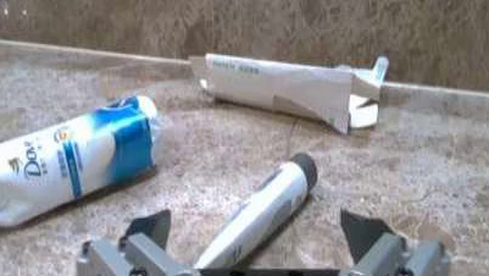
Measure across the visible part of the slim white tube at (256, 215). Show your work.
Real span ≈ 2.4 cm
Opposite edges: (244, 204), (275, 233)
Span in pixels = √((275 − 244)² + (233 − 204)²) = 42 px
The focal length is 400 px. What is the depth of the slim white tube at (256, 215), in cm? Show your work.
Distance from the camera = focal length × real span ÷ span in pixels = 400 × 2.4 ÷ 42 = 22.9 cm
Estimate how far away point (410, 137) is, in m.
0.323
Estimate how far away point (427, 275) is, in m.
0.136
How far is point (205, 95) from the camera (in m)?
0.387
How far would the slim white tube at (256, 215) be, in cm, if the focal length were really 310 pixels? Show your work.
Distance from the camera = focal length × real span ÷ span in pixels = 310 × 2.4 ÷ 42 = 17.7 cm
